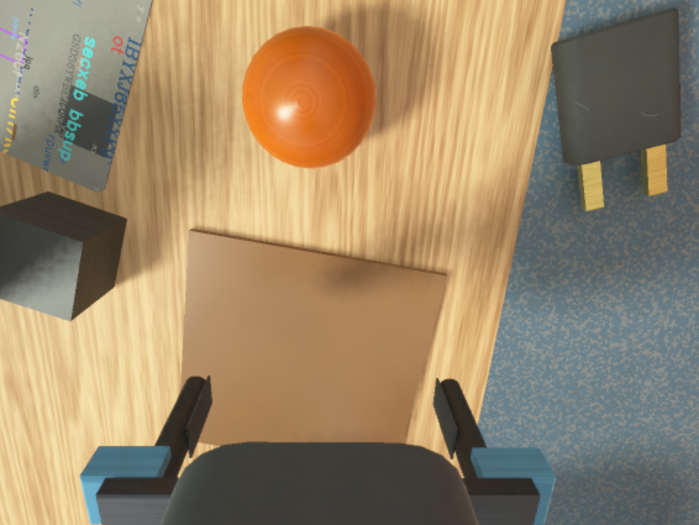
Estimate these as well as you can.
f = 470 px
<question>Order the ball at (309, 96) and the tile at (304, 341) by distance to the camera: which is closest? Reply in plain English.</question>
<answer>Closer: the ball</answer>
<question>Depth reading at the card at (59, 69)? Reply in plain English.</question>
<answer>It's roughly 17.2 centimetres from the lens.</answer>
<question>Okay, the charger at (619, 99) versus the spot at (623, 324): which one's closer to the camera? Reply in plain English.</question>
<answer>Closer: the charger at (619, 99)</answer>
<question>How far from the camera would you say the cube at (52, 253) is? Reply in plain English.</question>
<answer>Roughly 16.2 centimetres.</answer>
